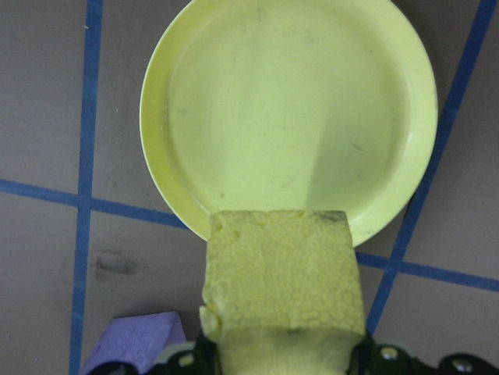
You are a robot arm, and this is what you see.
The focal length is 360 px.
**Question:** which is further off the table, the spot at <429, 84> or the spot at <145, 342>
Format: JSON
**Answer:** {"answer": "spot at <145, 342>"}

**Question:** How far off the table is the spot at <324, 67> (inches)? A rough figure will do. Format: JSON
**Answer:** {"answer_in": 0}

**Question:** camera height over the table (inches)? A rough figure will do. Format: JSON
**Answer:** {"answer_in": 10}

